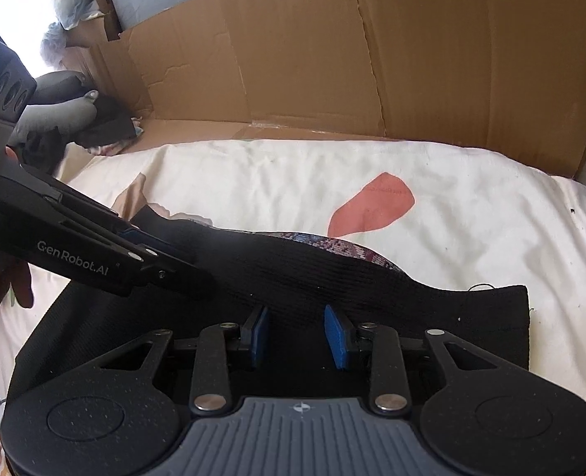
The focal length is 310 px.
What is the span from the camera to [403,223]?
217mm

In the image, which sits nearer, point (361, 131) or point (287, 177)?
point (287, 177)

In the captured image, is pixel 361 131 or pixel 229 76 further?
pixel 229 76

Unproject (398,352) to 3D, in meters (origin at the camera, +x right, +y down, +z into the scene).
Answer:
(0.028, 0.031, 0.076)

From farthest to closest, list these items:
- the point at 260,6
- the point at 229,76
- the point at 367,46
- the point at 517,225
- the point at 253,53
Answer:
the point at 229,76
the point at 253,53
the point at 260,6
the point at 367,46
the point at 517,225

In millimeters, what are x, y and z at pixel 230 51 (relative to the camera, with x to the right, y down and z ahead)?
(-87, -254, 359)

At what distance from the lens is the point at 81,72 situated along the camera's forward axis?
54.7 centimetres

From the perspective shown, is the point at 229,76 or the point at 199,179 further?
the point at 229,76

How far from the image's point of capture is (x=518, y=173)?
19.9 centimetres

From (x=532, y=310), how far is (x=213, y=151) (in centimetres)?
36.5

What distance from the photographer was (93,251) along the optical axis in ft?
0.37

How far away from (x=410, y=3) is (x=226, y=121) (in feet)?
1.15

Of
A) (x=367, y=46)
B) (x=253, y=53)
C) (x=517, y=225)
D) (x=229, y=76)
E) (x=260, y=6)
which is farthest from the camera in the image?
(x=229, y=76)

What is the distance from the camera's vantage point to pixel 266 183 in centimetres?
29.3

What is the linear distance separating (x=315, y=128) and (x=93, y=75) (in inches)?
23.28

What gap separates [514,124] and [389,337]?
26.1 cm

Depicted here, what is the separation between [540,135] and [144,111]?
2.320 ft

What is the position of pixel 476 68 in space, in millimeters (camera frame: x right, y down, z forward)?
(158, -149, 202)

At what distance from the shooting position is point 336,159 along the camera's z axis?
293 mm

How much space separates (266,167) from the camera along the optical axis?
314mm

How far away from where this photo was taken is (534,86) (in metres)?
0.18

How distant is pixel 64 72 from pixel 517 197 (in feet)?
3.01

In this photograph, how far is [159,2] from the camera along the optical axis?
1.248ft
